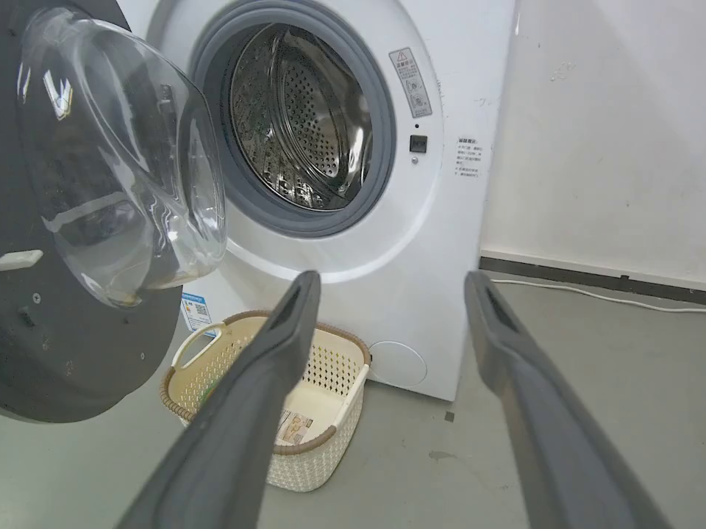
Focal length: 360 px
Q1. what is distance of point [35, 81] to the camera
Give it in inches.
A1. 11.0

Q2. what is distance of point [242, 239] to the camera
Give it in inches.
A2. 26.4

Q3. what is distance of point [613, 28] to the camera
Give it in inches.
A3. 27.4

Q4. what is distance of point [184, 25] to the camera
Give it in inches.
A4. 20.4

Q5. what is distance of point [376, 197] to the camera
Give it in inches.
A5. 20.8

Q6. what is distance of point [278, 64] to the camera
Give it in inches.
A6. 26.6

Q7. From the camera, how far is point [556, 293] in inches?
A7. 38.2

Q8. Please estimate how far point [278, 64] lies from point [242, 239]. Give it in inches.
A8. 13.1

